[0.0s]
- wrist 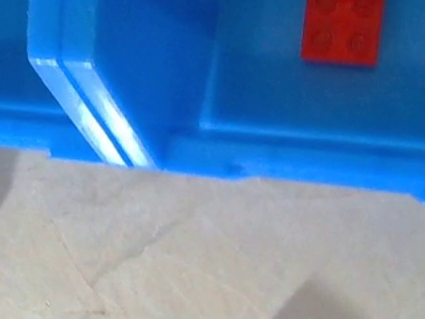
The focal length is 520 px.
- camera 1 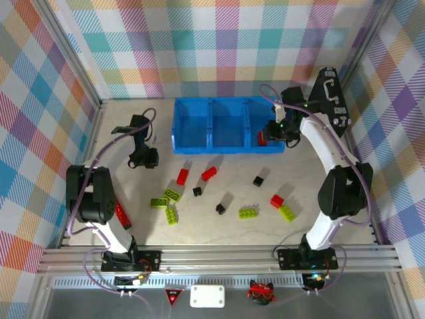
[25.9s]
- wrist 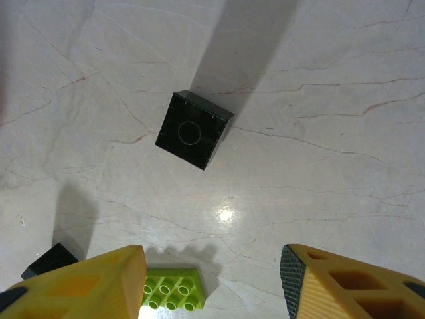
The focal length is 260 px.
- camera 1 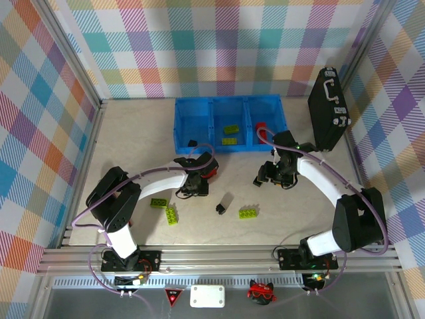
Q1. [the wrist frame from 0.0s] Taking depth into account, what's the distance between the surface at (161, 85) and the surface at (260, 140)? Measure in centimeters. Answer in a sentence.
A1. The estimated distance from the surface at (260, 140) to the surface at (161, 85) is 4.4 cm.

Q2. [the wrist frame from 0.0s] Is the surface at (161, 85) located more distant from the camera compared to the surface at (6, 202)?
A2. no

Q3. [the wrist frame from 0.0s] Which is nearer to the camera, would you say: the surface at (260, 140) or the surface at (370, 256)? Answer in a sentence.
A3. Checking the surface at (260, 140) against the surface at (370, 256), the one with less depth is the surface at (260, 140).

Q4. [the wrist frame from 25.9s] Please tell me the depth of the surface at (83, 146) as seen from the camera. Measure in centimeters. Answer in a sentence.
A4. The camera is separated from the surface at (83, 146) by 19.2 cm.

